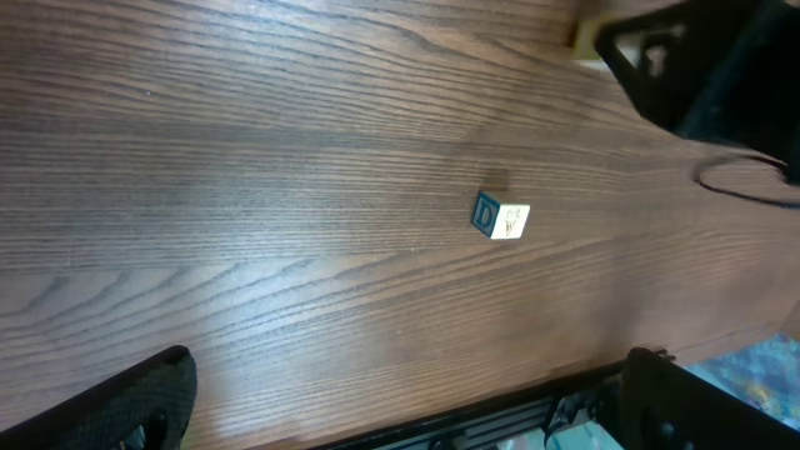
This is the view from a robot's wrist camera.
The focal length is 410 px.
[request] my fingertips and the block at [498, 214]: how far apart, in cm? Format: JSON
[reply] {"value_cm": 22.7}
